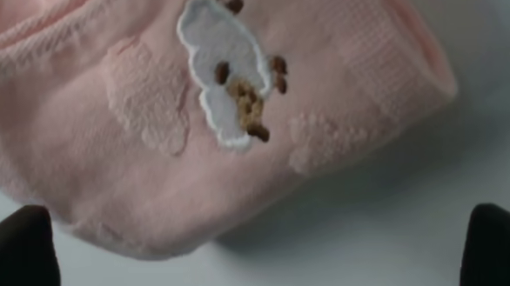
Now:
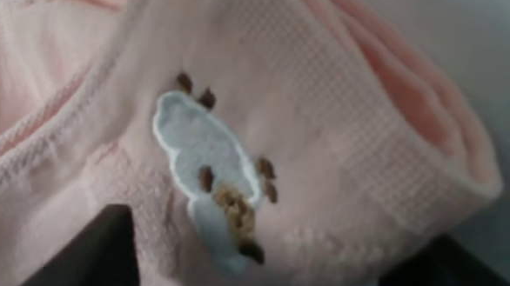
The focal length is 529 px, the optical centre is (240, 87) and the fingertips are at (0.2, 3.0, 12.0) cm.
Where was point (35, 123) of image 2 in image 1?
[58, 12]
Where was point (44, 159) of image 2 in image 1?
[67, 46]
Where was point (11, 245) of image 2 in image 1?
[30, 120]
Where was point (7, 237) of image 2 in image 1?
[26, 112]
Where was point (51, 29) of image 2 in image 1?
out of view
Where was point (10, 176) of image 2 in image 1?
[32, 58]
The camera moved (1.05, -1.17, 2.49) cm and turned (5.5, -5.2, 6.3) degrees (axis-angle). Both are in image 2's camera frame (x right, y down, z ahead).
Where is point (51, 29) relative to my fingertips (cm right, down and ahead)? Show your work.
In image 1: out of view, so can't triangulate
Depth ~ 15.4 cm
Right of the camera = (x - centre x) * depth / focal length = (51 - 240) * 15.4 / 529 = -5.5 cm
Down from the camera = (y - centre y) * depth / focal length = (29 - 87) * 15.4 / 529 = -1.7 cm
Offset = (right, down, depth) - fingertips = (-5.5, -1.7, 15.4) - (0.2, 3.0, 12.0) = (-5.7, -4.7, 3.4) cm
Between the fingers? no
